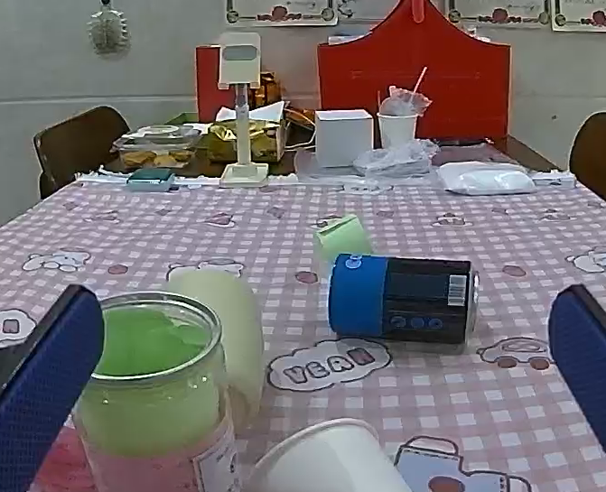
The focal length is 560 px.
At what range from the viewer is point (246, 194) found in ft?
2.738

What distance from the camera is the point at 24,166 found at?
1492mm

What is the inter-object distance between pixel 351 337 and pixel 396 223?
0.899 feet

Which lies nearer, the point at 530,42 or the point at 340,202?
the point at 340,202

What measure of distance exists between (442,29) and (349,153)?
0.362 metres

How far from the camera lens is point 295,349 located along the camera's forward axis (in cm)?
44.9

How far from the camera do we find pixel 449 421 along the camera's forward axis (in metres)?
0.353

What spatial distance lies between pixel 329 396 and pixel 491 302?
0.199 m

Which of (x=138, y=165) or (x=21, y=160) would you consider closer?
(x=138, y=165)

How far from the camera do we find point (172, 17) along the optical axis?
1.304m

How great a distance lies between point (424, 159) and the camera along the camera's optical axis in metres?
0.874

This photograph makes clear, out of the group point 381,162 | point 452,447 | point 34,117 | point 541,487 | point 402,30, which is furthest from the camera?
point 34,117

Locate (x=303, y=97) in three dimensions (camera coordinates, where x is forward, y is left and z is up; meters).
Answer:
(1.357, 0.001, 0.367)

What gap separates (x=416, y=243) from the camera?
0.640m

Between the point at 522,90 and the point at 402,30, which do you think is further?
the point at 522,90

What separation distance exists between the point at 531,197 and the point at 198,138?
60.2 cm

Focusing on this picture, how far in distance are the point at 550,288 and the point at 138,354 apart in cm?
41.1

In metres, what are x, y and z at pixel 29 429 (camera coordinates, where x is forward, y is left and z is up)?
(0.084, 0.046, -0.033)

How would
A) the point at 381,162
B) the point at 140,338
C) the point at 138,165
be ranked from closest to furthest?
the point at 140,338
the point at 381,162
the point at 138,165

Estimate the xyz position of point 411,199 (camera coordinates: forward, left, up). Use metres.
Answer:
(0.796, -0.156, 0.066)

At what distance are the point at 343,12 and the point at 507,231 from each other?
33.05 inches

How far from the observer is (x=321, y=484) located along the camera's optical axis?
0.231 m

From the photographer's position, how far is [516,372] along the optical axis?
39.5cm
